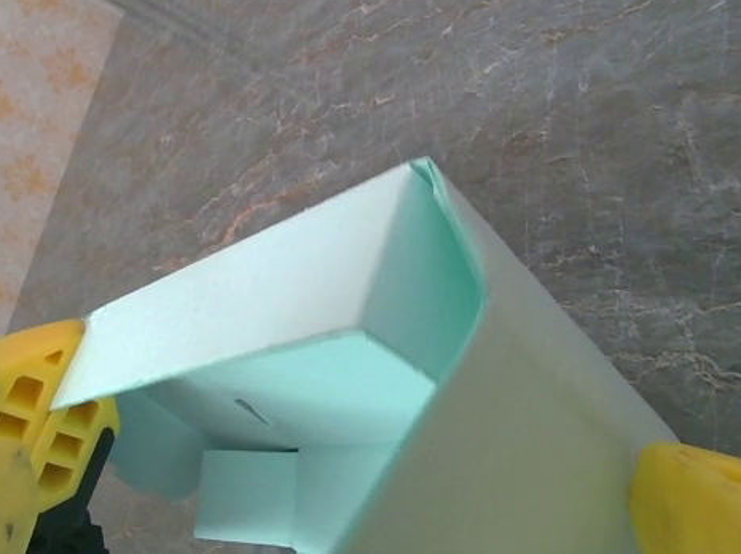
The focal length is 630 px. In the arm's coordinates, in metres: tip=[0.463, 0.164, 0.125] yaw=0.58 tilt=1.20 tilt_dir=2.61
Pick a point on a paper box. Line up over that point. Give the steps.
Paper box: at (279, 336)
Where the gripper would land: (651, 523)
Gap right in the picture ≈ -0.017 m
Gap up in the picture ≈ 0.028 m
Picture right, in the arm's axes = (cos(yaw), sin(yaw)) = (cos(0.58), sin(0.58)) = (0.836, 0.548)
Picture up, in the arm's axes = (-sin(yaw), cos(yaw)) = (-0.548, 0.836)
Move = gap right × picture right + gap up × picture up = -0.017 × (0.836, 0.548) + 0.028 × (-0.548, 0.836) = (-0.030, 0.014) m
New position = tip + move = (0.463, 0.164) + (-0.030, 0.014) = (0.433, 0.178) m
Length of the move = √((-0.030)² + 0.014²) = 0.033 m
Already lined up (within 0.02 m)? 0.033 ≥ 0.02, so no
